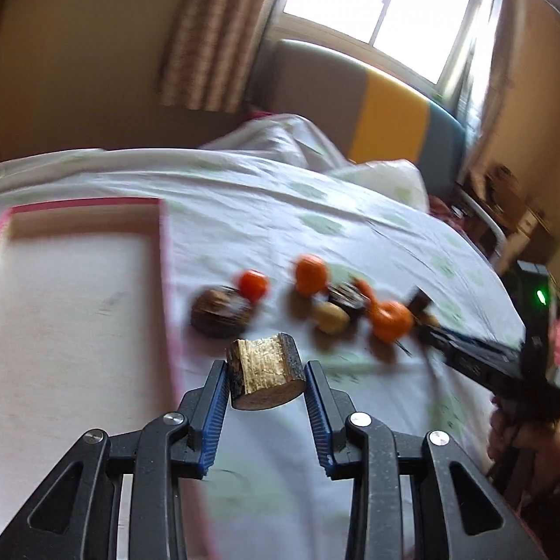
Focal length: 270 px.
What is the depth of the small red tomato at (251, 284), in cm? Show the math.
Actual span: about 2.5 cm
Edge pixels: (240, 276), (265, 294)
Span in the image = sqrt((265 - 240)^2 + (294 - 276)^2) = 31 px
Depth = focal length * actual span / span in the image = 270 * 2.5 / 31 = 21.8 cm
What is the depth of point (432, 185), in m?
1.147
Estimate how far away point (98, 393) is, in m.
0.139
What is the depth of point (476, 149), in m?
0.962
